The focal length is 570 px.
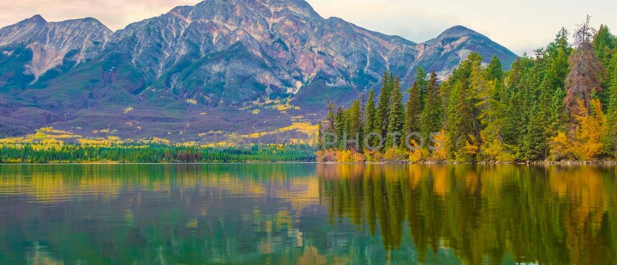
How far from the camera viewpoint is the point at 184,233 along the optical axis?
24.6 metres

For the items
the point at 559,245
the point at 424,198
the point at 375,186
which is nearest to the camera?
the point at 559,245

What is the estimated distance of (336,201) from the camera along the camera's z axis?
38565 millimetres

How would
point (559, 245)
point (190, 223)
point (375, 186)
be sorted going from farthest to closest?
1. point (375, 186)
2. point (190, 223)
3. point (559, 245)

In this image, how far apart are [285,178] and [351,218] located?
163ft

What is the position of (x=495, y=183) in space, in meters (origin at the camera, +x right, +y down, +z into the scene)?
(17.83, 4.84, 53.34)

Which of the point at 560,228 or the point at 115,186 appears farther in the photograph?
the point at 115,186

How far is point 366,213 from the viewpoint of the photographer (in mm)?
31164

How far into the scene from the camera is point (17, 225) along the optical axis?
28.2 m

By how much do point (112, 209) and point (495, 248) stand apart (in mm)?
24405

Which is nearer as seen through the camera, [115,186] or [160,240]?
[160,240]

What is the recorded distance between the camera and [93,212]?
33718mm

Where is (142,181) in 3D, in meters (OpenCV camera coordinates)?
(-20.56, 6.12, 70.82)

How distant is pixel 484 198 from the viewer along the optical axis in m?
37.7

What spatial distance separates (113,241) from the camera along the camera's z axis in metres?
23.0

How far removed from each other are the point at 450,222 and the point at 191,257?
1257 cm

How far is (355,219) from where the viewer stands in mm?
28766

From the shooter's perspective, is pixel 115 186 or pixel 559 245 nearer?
pixel 559 245

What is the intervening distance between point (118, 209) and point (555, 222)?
82.2 ft

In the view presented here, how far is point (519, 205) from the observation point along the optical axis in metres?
32.6

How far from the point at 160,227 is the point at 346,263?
11.7 metres

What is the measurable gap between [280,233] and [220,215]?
25.5ft

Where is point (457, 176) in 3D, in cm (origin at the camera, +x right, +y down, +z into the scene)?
(1807, 530, 6797)
